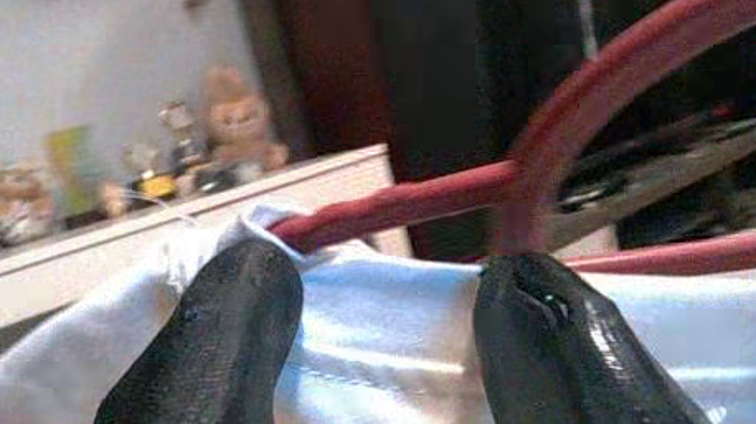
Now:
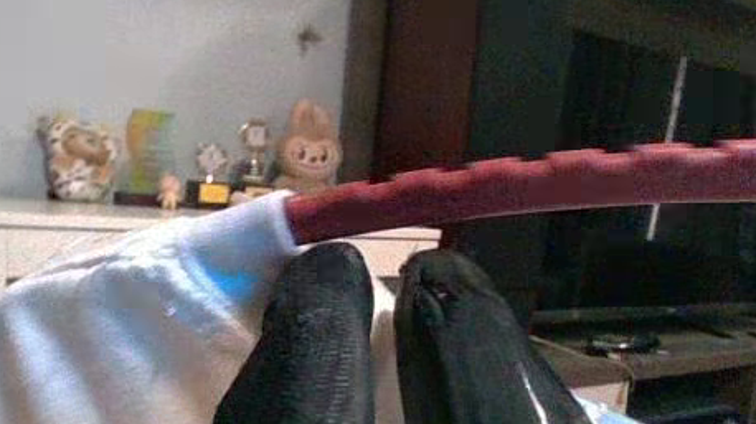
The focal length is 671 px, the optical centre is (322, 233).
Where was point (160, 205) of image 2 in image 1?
[107, 215]
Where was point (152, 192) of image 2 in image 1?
[95, 206]
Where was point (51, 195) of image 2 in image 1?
[1, 244]
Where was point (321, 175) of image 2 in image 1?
[255, 133]
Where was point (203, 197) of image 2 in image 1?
[148, 192]
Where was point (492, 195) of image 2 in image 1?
moved
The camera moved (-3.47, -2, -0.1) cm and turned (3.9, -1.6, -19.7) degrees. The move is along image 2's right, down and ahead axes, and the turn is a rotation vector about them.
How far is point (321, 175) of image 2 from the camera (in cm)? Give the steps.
In image 1: (255, 133)
Lens distortion: small
Corrected for the turn = (255, 133) rotated by (-3.9, 1.6, 19.7) degrees = (303, 165)
Shift in x = 303 - 321 = -18 px
Pixels from centre = 303 - 322 = -19 px
Depth = (focal length · move right - pixels from centre · move ahead) / shift = (671 · (-3.47) - (-19) · (-0.1)) / (-18) = (-2328.37 - 1.9) / (-18) = -2330.27 / (-18) = 129.5 cm
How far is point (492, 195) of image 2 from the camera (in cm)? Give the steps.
In image 1: it moved, so can't triangulate
Depth by eye ≈ 9.1 cm
